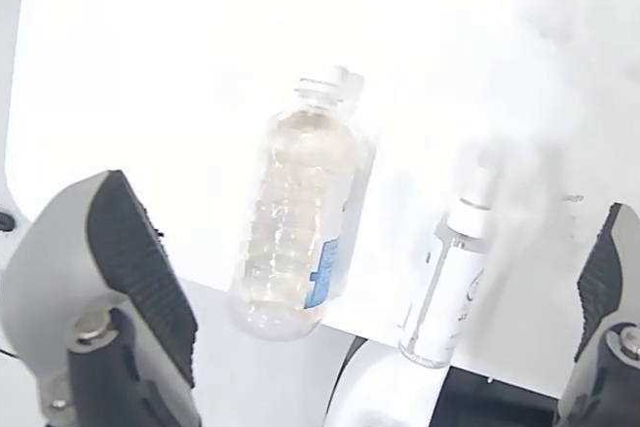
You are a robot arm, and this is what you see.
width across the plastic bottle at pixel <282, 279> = 65mm
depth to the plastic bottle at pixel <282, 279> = 308mm
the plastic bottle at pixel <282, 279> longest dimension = 188mm
